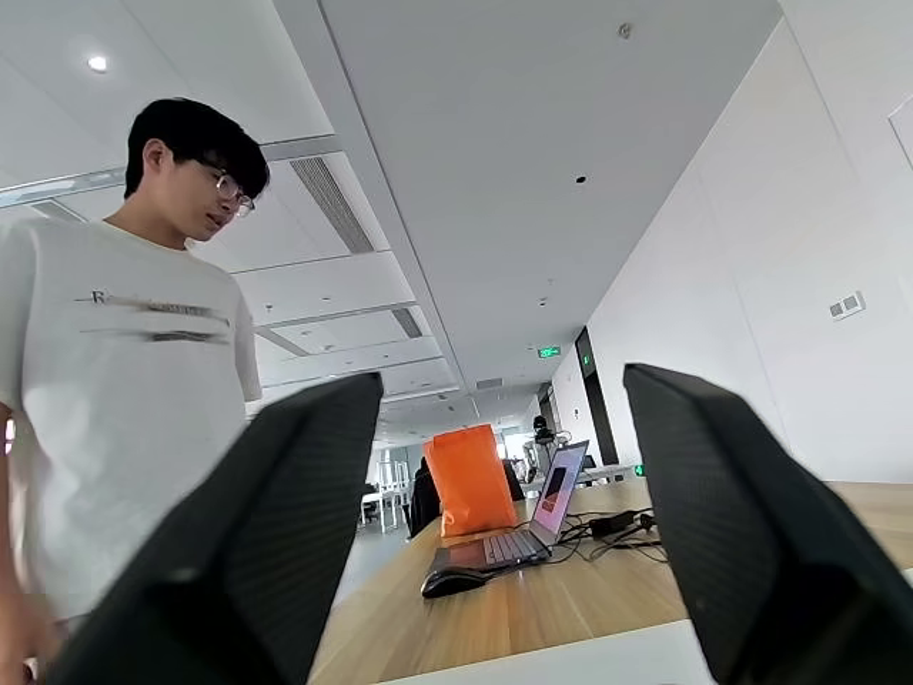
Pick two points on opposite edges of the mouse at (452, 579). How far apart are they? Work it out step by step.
Actual size ≈ 11.1 cm
Edge pixels: (423, 587), (482, 572)
Apparent size = √((482 − 423)² + (587 − 572)²) = 61 px
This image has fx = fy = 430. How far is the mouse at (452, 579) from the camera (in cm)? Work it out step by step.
Depth = focal length × actual size ÷ apparent size = 430 × 11.1 ÷ 61 = 78.2 cm
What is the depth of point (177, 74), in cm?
156.6
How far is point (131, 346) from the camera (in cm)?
74.3
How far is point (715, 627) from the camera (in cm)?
6.6
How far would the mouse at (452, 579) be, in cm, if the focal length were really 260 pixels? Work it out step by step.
Depth = focal length × actual size ÷ apparent size = 260 × 11.1 ÷ 61 = 47.3 cm
